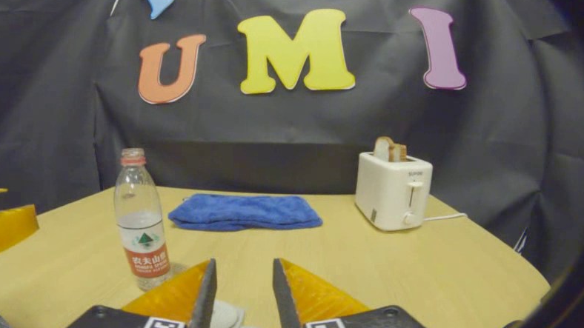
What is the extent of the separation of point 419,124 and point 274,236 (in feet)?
1.91

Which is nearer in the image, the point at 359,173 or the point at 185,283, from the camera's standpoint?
the point at 185,283

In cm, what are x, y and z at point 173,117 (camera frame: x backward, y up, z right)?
(-83.2, 20.8, -44.1)

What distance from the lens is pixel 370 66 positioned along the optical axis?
2.264 ft

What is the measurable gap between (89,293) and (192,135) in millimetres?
726

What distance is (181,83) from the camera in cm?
82.5

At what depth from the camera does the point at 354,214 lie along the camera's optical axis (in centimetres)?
63.1

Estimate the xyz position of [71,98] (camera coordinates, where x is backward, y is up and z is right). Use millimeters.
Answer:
(-671, 333, -889)

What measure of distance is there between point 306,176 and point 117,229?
597mm

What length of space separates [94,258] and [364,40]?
3.145 ft

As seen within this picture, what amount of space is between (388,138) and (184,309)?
616 mm

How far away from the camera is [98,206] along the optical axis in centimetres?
58.7

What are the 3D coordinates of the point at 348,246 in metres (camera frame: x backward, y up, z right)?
(-0.452, -0.180, 0.118)

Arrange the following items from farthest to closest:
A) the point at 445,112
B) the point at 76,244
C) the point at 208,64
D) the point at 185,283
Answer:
the point at 208,64, the point at 445,112, the point at 76,244, the point at 185,283

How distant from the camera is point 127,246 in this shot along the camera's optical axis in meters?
0.23

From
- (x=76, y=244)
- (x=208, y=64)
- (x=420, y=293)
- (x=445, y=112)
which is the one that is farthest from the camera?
(x=208, y=64)

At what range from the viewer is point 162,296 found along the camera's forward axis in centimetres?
8.6

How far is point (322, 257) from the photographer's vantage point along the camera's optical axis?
1.346ft

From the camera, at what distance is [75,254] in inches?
11.67

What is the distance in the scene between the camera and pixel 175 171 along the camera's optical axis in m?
0.89

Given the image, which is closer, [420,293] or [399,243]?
[420,293]

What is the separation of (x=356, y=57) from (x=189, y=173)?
764mm

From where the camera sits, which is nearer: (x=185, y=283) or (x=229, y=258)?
(x=185, y=283)
